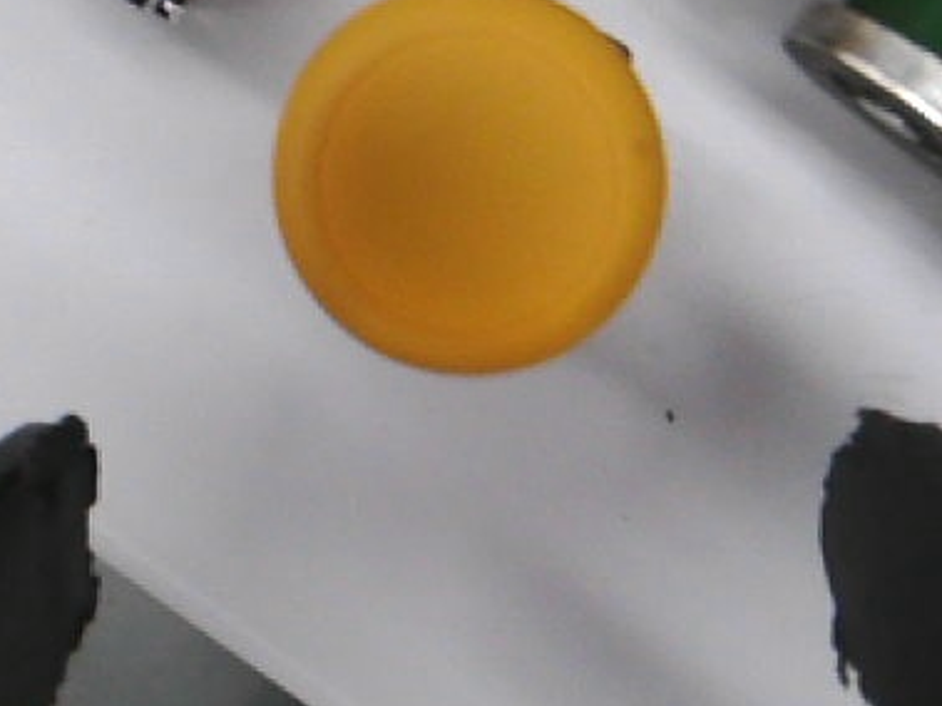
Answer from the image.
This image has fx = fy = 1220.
Input: How far should I advance the hand so its fingertips are level with the yellow button at column 471, row 165?
Output: 13 millimetres
Input: Q: in the tool frame, how should the end effector translate to align with the yellow button at column 471, row 165?
Output: right by 1 millimetre, up by 37 millimetres
